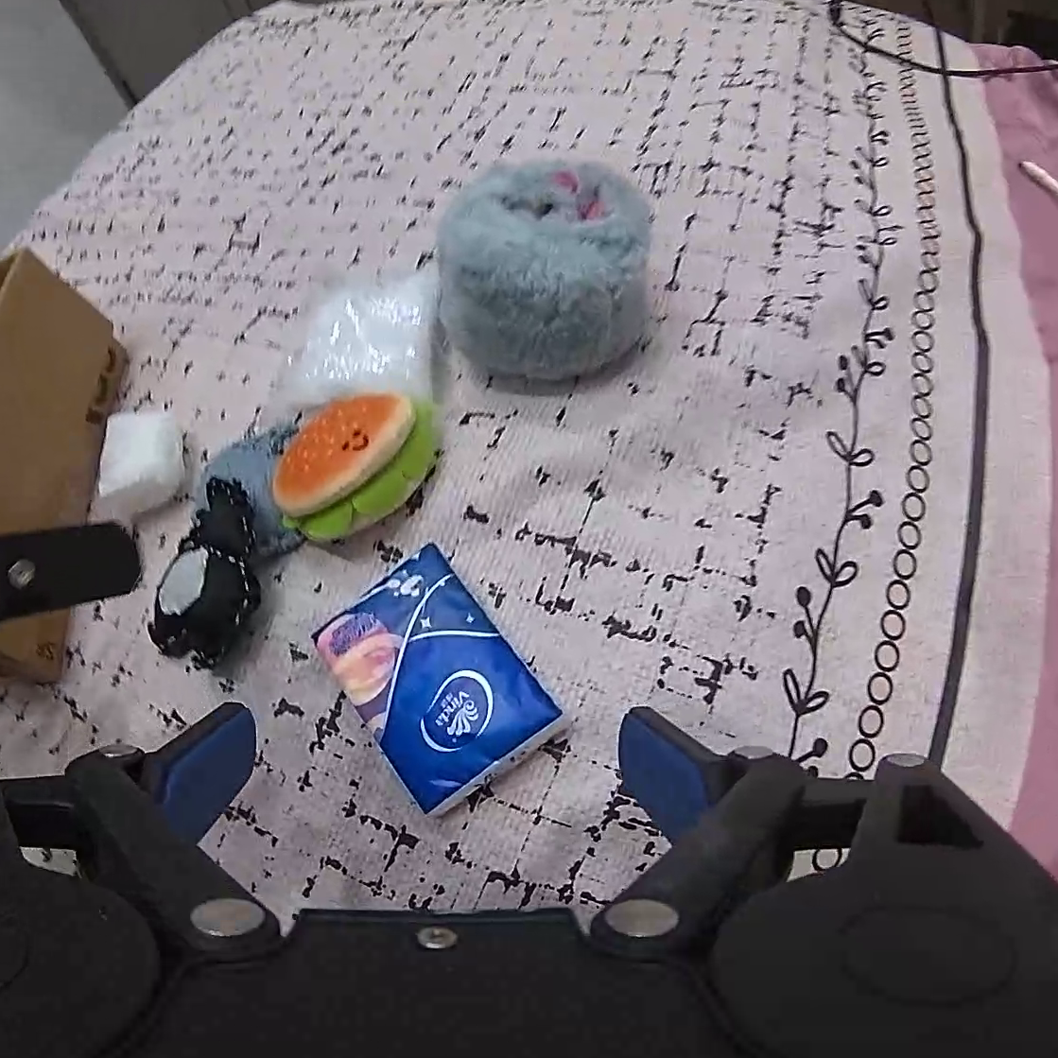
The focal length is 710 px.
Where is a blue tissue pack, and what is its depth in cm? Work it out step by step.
Location: (437, 679)
Edge pixels: (371, 729), (500, 632)
Span in the image = sqrt((500 - 371)**2 + (729 - 632)**2) = 161 px
True span ~ 4.8 cm
Distance = focal length * true span / span in the image = 710 * 4.8 / 161 = 21.2 cm
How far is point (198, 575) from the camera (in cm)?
24.0
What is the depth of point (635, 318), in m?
0.225
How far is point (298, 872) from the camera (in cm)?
21.3
